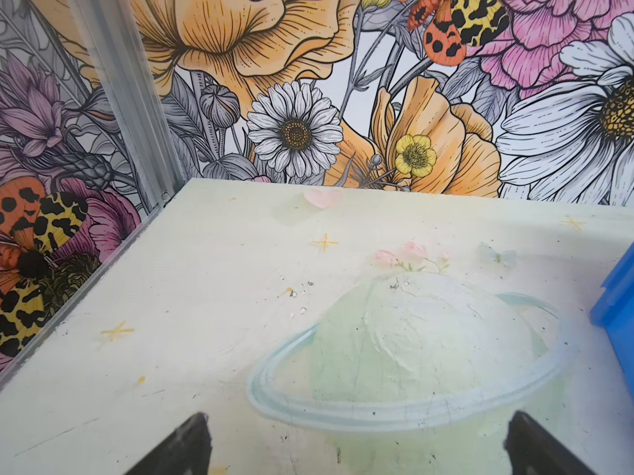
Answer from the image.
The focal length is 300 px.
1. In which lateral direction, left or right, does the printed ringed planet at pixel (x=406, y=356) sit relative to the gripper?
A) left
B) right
B
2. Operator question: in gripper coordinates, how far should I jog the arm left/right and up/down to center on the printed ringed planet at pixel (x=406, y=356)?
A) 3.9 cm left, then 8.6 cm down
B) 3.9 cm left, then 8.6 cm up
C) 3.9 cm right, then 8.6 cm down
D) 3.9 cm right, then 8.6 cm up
C
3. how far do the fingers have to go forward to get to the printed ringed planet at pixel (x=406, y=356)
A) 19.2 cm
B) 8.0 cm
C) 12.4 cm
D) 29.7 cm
C
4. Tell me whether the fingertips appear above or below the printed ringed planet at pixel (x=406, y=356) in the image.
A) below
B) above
A
